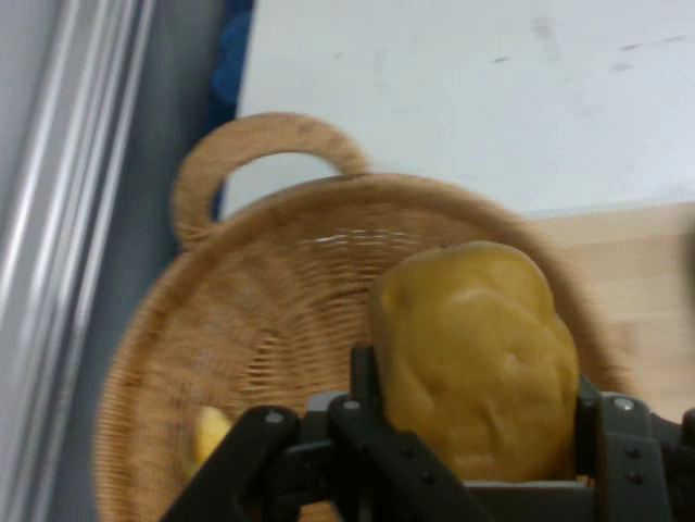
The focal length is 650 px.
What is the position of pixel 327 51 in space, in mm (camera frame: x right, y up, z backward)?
(-15, 152, -482)

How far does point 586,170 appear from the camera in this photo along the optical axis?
42.2cm

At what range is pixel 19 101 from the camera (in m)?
0.52

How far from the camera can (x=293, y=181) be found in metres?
0.45

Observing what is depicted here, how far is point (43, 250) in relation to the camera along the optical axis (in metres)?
0.51

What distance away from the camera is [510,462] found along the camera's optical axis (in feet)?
0.45

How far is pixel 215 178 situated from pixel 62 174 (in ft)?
0.86

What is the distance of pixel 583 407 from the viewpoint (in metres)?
0.14

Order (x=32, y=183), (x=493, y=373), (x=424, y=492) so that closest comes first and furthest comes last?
(x=424, y=492) → (x=493, y=373) → (x=32, y=183)

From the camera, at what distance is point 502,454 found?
137 mm

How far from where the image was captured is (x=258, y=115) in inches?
12.62

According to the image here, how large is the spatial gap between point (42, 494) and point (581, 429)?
45.4 centimetres

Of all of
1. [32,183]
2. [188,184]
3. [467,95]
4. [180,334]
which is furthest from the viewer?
[32,183]

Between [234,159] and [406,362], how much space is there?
0.20 meters

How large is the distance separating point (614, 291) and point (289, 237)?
0.19 meters

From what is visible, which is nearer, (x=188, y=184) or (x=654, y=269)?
(x=188, y=184)

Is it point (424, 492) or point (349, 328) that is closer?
point (424, 492)

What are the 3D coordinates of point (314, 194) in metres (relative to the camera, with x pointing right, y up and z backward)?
(-0.018, 0.036, -0.353)

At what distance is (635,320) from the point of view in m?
0.39

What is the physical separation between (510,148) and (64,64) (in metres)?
0.36

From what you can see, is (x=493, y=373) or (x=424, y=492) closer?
(x=424, y=492)

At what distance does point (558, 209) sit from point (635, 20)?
14.8 cm

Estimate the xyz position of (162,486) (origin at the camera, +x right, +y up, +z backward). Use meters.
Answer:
(-0.100, -0.122, -0.358)
